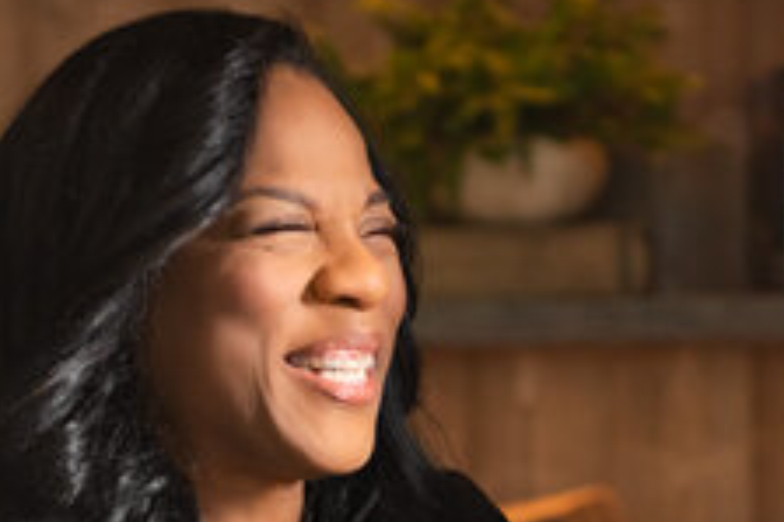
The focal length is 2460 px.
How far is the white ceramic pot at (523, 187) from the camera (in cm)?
264.5
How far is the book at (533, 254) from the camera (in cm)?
263.9
